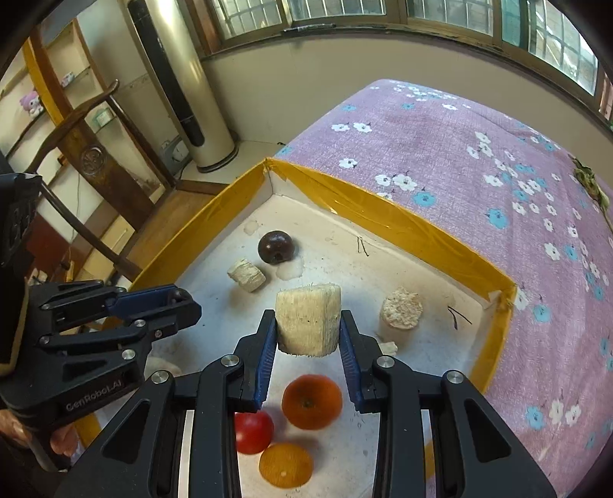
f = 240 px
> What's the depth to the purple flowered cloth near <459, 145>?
~23.7 centimeters
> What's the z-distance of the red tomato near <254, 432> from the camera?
~10.5 centimeters
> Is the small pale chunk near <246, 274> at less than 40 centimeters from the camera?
yes
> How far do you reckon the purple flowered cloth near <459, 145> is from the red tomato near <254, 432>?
~36.4 centimeters
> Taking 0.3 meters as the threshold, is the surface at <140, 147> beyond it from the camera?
yes
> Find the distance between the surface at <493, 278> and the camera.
~12.0 centimeters
